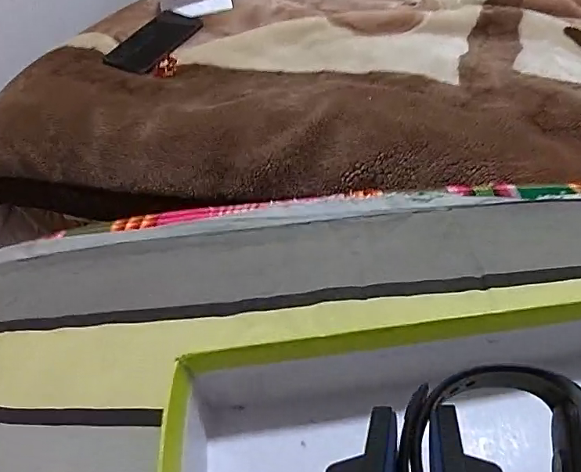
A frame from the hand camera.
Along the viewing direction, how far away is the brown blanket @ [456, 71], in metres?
~0.517 m.
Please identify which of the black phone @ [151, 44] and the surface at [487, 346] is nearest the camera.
The surface at [487, 346].
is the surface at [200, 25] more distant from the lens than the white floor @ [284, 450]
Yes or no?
Yes.
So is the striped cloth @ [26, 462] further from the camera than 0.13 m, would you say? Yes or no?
Yes.
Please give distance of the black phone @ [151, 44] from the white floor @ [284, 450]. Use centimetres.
~63.7 cm.
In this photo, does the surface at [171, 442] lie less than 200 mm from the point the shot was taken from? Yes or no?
Yes.
